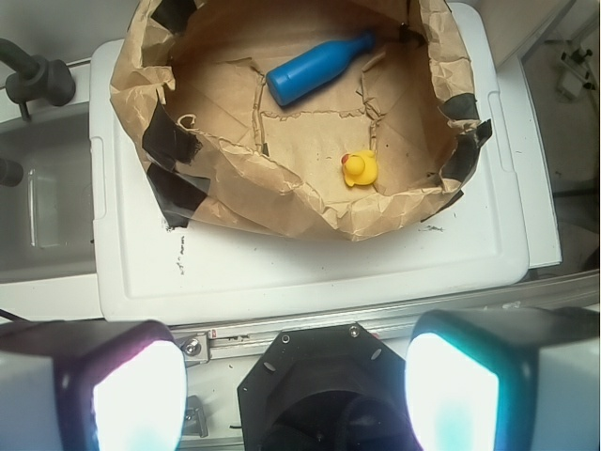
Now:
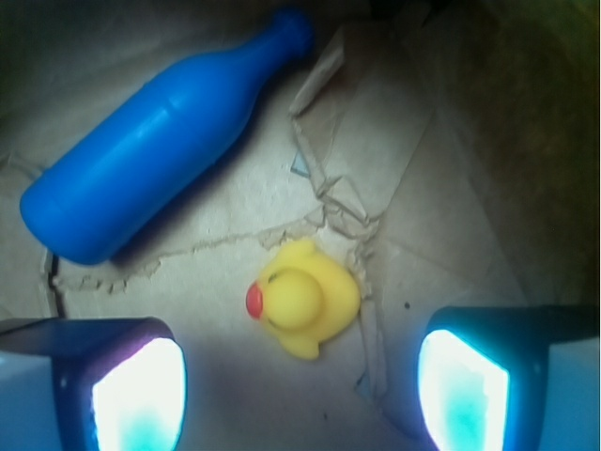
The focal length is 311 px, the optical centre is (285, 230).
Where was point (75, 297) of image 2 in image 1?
[266, 119]
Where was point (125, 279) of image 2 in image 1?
[287, 117]
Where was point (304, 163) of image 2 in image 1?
[361, 90]
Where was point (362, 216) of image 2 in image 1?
[378, 112]
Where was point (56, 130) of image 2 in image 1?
[264, 53]
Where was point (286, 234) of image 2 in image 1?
[350, 114]
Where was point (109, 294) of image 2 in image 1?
[279, 121]
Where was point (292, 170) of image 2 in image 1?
[356, 91]
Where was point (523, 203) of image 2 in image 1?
[435, 119]
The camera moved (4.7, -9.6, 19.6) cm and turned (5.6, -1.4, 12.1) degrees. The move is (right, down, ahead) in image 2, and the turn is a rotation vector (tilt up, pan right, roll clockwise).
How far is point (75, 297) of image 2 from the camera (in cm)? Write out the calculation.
Match in image 1: (266, 119)
Lens distortion: too large to triangulate
Depth ≈ 11.1 cm
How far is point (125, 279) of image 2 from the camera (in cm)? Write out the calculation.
Match in image 1: (287, 117)
Lens distortion: small
Without the rotation = (287, 117) rotated by (-5.6, 1.4, -12.1) degrees = (274, 151)
Disparity in x = 274 - 125 = 149 px
Pixels from centre = 274 - 285 = -11 px
Depth = (focal length · move right - pixels from centre · move ahead) / disparity = (311 · 4.7 - (-11) · 19.6) / 149 = (1461.7 - (-215.6)) / 149 = 1677.3 / 149 = 11.3 cm
